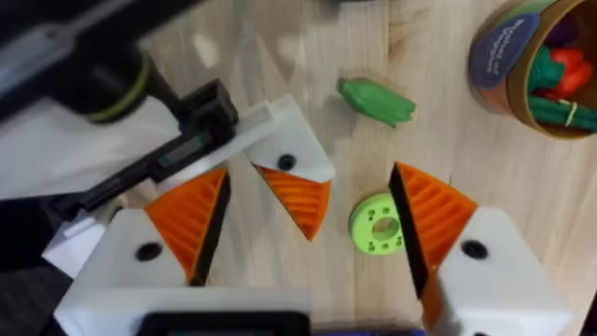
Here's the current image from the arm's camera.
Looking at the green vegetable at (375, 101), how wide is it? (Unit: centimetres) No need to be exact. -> 4 cm
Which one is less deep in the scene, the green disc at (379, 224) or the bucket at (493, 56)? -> I'd say the bucket.
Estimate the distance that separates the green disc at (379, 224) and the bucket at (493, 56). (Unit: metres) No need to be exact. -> ~0.24 m
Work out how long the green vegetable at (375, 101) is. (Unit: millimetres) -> I'd guess 90 mm.
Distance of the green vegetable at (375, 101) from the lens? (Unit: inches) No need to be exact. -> Roughly 14 in from the viewpoint.
